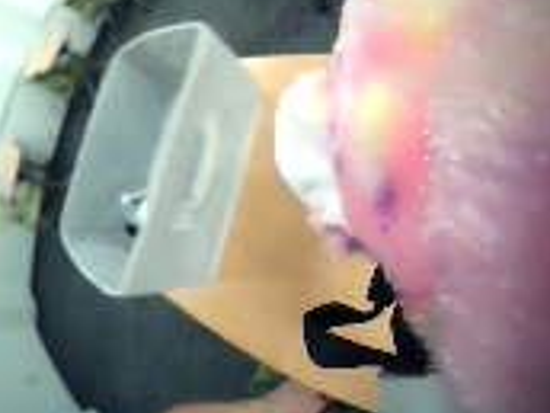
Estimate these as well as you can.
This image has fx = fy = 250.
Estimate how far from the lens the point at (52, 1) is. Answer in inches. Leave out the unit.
47.4
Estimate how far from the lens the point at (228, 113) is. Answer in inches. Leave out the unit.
11.5
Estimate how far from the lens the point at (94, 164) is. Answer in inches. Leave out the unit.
12.4
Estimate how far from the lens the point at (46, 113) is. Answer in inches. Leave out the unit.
64.5
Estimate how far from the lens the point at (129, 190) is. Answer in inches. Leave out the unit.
15.2
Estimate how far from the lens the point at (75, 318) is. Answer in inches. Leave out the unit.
61.0
